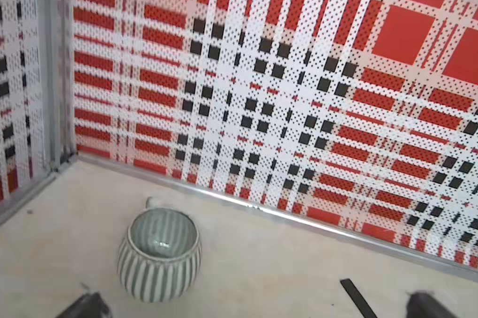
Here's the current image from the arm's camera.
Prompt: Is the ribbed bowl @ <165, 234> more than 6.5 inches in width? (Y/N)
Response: N

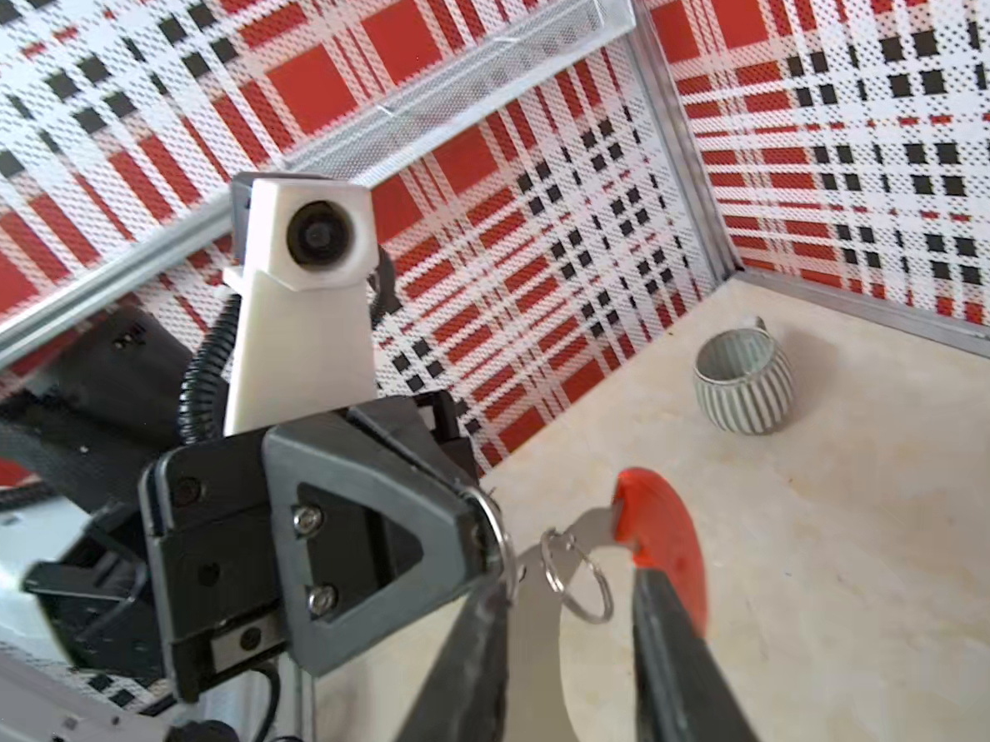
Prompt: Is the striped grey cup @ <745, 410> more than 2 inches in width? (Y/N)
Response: Y

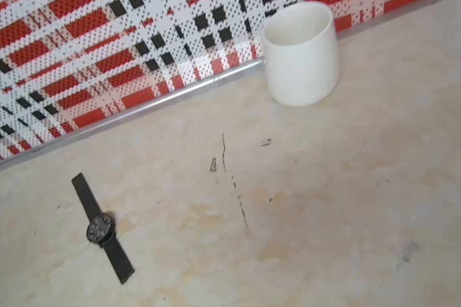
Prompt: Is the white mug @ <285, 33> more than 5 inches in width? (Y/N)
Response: N

